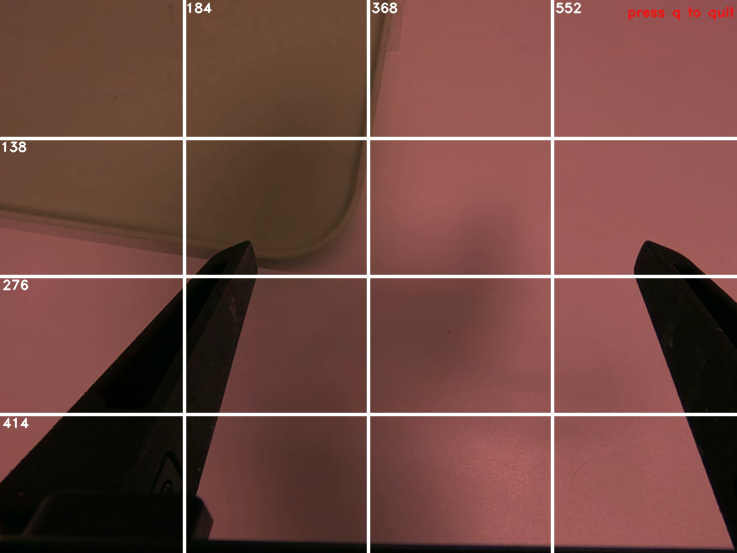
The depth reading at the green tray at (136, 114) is 24.2 cm.
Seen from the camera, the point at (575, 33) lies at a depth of 23.5 cm.
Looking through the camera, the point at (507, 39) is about 23.7 cm away.
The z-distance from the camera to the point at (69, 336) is 23.2 cm.
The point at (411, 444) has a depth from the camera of 21.4 cm.
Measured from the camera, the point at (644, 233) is 21.9 cm away.
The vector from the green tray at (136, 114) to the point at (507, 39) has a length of 18.1 cm.
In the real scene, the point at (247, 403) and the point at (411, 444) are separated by 7.4 cm, point to point.
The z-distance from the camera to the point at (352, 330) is 22.3 cm.
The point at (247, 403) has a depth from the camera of 22.2 cm.
